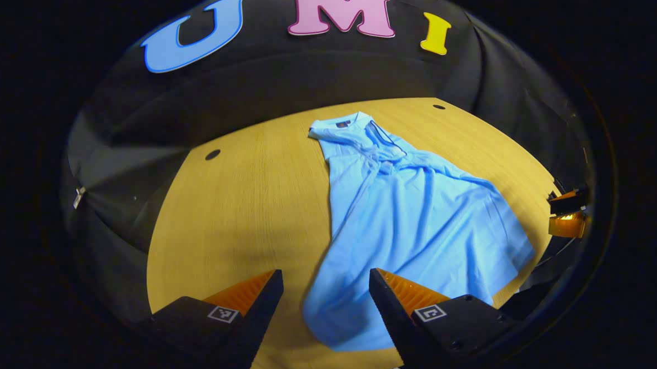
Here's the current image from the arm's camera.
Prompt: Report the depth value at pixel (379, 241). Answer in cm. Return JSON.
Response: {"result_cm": 20.0}

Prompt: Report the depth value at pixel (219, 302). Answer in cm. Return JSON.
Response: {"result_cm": 6.7}

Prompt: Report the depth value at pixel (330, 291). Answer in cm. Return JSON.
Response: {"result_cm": 15.9}

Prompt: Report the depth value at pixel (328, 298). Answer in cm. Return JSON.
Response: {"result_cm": 15.4}

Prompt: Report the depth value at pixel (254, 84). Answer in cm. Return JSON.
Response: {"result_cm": 41.3}

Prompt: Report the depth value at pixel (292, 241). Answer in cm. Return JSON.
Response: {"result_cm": 21.8}

